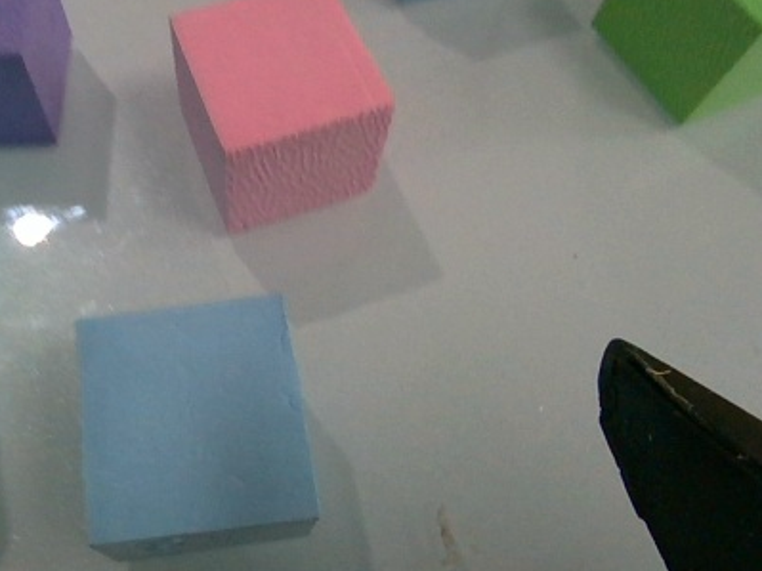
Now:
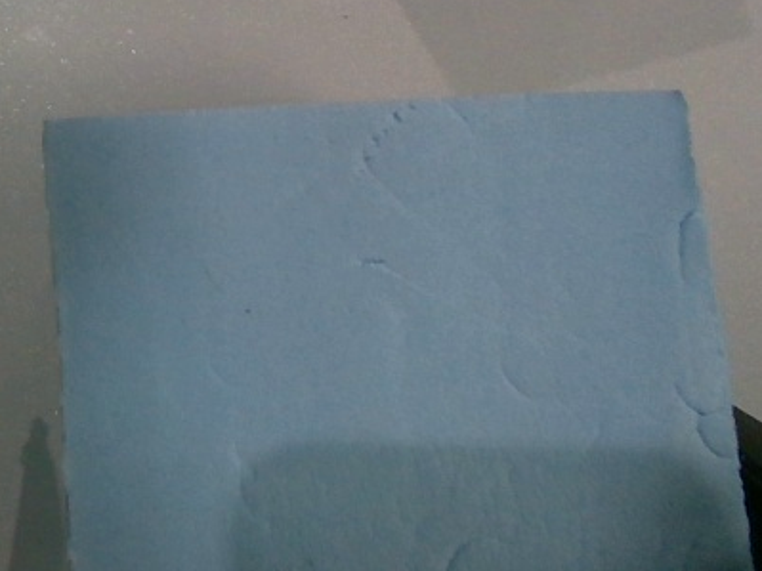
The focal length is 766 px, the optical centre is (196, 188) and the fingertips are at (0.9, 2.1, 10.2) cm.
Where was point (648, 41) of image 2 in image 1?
[388, 285]
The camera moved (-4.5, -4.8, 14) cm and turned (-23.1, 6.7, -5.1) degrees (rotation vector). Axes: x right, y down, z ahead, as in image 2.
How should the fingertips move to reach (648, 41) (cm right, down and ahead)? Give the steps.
In image 1: (388, 285)
Lens distortion: small
Corrected for the turn = (388, 285) rotated by (23.1, -6.7, 5.1) degrees = (303, -15)
Shift in x = 303 - 648 = -345 px
Pixels from centre = 303 - 196 = 107 px
Depth = (focal length × move right - pixels from centre × move ahead) / shift = (766 × (-4.5) - 107 × 14) / (-345) = (-3447 - 1498) / (-345) = -4945 / (-345) = 14.3 cm
Right of the camera = (x - centre x) × depth / focal length = (648 - 196) × 14.3 / 766 = 8.4 cm
Down from the camera = (y - centre y) × depth / focal length = (41 - 188) × 14.3 / 766 = -2.7 cm
From the fingertips = (right, down, depth) - fingertips = (8.4, -2.7, 14.3) - (0.9, 2.1, 10.2) = (7.5, -4.8, 4.1) cm
Is that point where the fingertips would close? no
